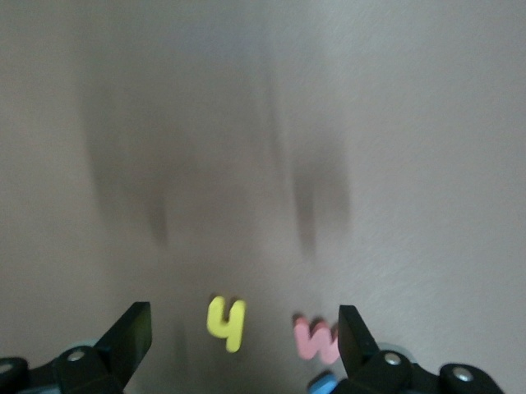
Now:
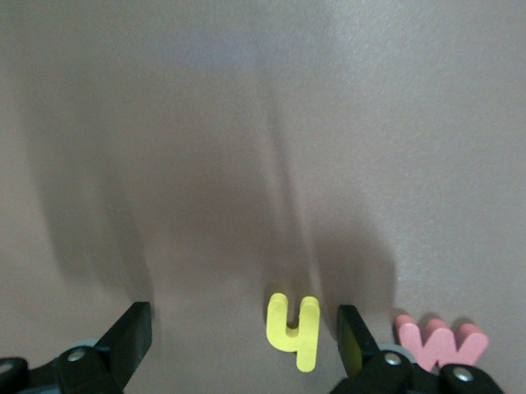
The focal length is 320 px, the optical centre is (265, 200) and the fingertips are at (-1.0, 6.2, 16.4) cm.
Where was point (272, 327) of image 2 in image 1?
[211, 320]
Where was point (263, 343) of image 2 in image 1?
[203, 331]
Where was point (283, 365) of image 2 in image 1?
[215, 347]
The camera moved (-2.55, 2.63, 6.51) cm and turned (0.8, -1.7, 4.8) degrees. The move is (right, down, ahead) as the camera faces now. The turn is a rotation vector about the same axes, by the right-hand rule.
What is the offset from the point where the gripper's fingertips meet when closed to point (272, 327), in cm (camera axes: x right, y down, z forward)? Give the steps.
In image 1: (211, 320)
Lens distortion: small
Corrected for the turn = (211, 320) rotated by (-0.8, 1.7, -4.8) degrees = (231, 328)
Disparity in x = 231 − 272 = -41 px
Pixels from centre = 231 − 265 = -34 px
Depth = (focal length × move right − pixels from centre × move ahead) / disparity = (320 × (-2.55) − (-34) × 6.51) / (-41) = (-816 − (-221.34)) / (-41) = -594.66 / (-41) = 14.5 cm
Right of the camera = (x − centre x) × depth / focal length = (272 − 265) × 14.5 / 320 = 0.3 cm
Down from the camera = (y − centre y) × depth / focal length = (327 − 200) × 14.5 / 320 = 5.8 cm
Offset = (right, down, depth) − fingertips = (0.3, 5.8, 14.5) − (-1.0, 6.2, 16.4) = (1.3, -0.4, -1.9) cm
If I closed now, would that point be between the fingertips? yes
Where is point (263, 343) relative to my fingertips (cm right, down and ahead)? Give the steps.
In image 1: (203, 331)
Lens distortion: small
Corrected for the turn = (203, 331) rotated by (-0.8, 1.7, -4.8) degrees = (224, 340)
Disparity in x = 224 − 263 = -39 px
Pixels from centre = 224 − 265 = -41 px
Depth = (focal length × move right − pixels from centre × move ahead) / disparity = (320 × (-2.55) − (-41) × 6.51) / (-39) = (-816 − (-266.91)) / (-39) = -549.09 / (-39) = 14.1 cm
Right of the camera = (x − centre x) × depth / focal length = (263 − 265) × 14.1 / 320 = -0.1 cm
Down from the camera = (y − centre y) × depth / focal length = (343 − 200) × 14.1 / 320 = 6.3 cm
Offset = (right, down, depth) − fingertips = (-0.1, 6.3, 14.1) − (-1.0, 6.2, 16.4) = (0.9, 0.1, -2.3) cm
If I closed now, would that point be between the fingertips? yes
